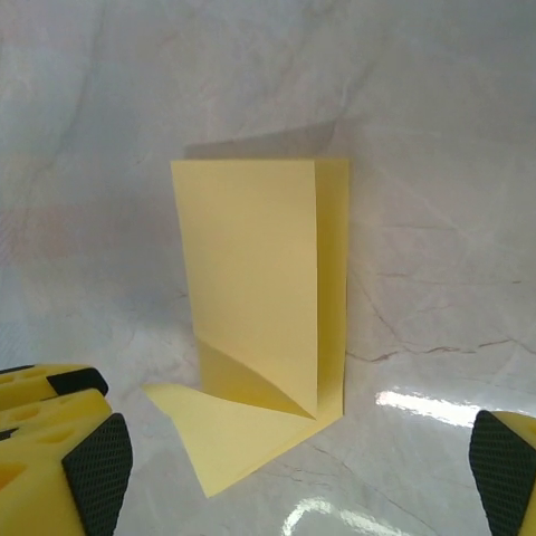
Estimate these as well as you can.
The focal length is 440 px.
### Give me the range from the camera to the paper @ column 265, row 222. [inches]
6.6 inches

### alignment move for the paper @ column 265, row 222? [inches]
left: 0.5 inches; up: 0.6 inches

